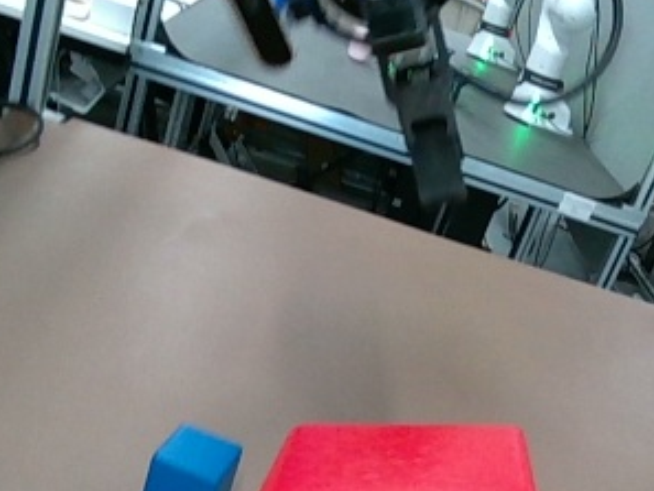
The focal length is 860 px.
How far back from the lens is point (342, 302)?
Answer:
roughly 103.4 centimetres
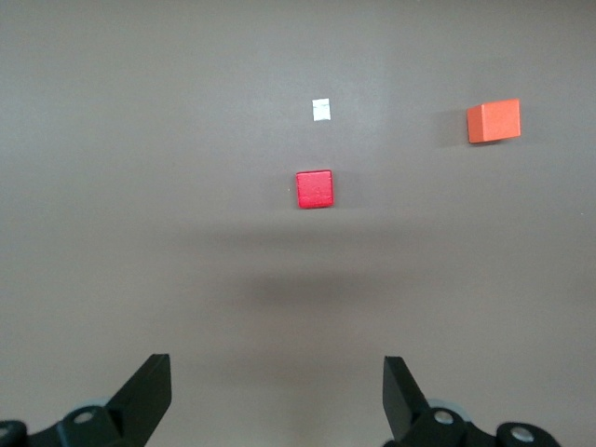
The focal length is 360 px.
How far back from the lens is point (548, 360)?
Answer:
roughly 58.6 centimetres
